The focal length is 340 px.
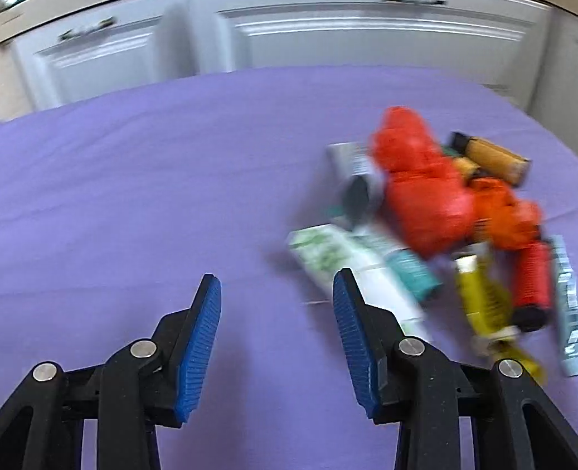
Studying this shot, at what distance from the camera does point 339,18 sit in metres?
0.491

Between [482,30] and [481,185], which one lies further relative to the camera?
[482,30]

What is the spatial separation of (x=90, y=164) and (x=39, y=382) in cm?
26.1

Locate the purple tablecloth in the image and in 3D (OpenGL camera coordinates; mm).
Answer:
[105,187], at (-148, 36, -246)

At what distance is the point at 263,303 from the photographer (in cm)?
17.7

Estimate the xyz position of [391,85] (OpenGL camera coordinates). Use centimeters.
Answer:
(11.6, 16.4, -34.3)

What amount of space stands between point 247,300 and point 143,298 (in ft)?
0.195

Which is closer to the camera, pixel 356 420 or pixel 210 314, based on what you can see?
pixel 210 314

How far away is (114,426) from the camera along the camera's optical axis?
0.053m

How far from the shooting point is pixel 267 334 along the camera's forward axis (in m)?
0.164

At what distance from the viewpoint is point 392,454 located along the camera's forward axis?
0.396 ft

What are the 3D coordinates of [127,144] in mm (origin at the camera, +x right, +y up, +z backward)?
(-150, 81, -285)

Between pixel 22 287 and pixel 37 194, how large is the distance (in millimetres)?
105

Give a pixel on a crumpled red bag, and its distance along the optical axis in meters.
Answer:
(422, 192), 0.177 meters

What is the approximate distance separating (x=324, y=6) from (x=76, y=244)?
51.5cm

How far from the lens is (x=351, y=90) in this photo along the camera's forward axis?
0.334 m

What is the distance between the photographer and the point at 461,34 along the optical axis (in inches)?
20.63

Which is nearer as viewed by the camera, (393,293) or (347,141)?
(393,293)

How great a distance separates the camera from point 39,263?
193 mm
